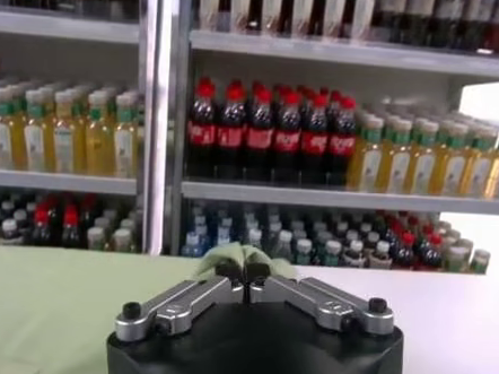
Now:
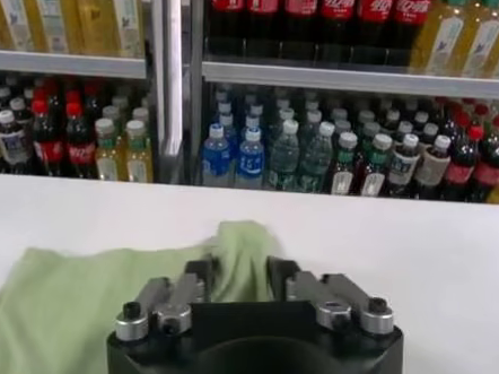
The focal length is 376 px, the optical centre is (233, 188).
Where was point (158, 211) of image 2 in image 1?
[148, 271]
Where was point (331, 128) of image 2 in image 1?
[289, 235]
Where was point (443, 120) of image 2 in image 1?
[384, 229]
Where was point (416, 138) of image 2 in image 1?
[360, 243]
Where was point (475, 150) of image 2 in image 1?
[411, 253]
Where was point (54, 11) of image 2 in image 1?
[67, 143]
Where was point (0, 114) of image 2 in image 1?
[5, 223]
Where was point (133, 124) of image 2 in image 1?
[121, 232]
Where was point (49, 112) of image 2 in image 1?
[48, 221]
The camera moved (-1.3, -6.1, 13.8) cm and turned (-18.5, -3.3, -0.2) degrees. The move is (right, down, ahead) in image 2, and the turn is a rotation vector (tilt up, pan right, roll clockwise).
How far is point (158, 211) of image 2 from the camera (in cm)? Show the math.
Match in image 1: (148, 271)
Lens distortion: small
With the camera's turn undone = (148, 271) rotated by (18.5, 3.3, 0.2) degrees = (172, 148)
Parallax in y = 148 - 211 = -63 px
Pixels from centre = 148 - 188 = -40 px
Depth = (focal length × move down - pixels from centre × move ahead) / parallax = (376 × (-6.1) - (-40) × 13.8) / (-63) = (-2293.6 - (-552)) / (-63) = -1741.6 / (-63) = 27.6 cm
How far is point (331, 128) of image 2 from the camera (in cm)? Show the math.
Match in image 1: (289, 235)
Lens distortion: small
With the camera's turn undone = (289, 235) rotated by (18.5, 3.3, 0.2) degrees = (312, 112)
Parallax in x = 312 - 331 = -19 px
Pixels from centre = 312 - 233 = 79 px
Depth = (focal length × move right - pixels from centre × move ahead) / parallax = (376 × (-1.3) - 79 × 13.8) / (-19) = (-488.8 - 1090.2) / (-19) = -1579 / (-19) = 83.1 cm
